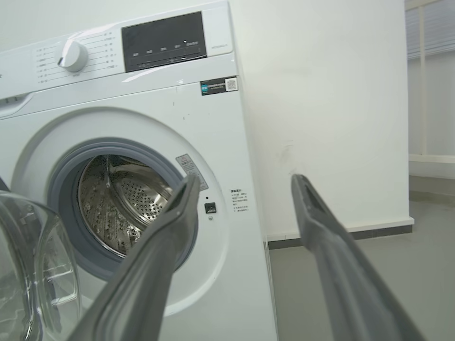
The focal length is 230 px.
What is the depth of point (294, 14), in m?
0.875
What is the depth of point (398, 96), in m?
0.928
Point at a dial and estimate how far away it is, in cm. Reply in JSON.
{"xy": [73, 56], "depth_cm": 41.4}
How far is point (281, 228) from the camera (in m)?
1.110
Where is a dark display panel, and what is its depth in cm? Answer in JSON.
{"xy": [163, 41], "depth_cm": 41.0}
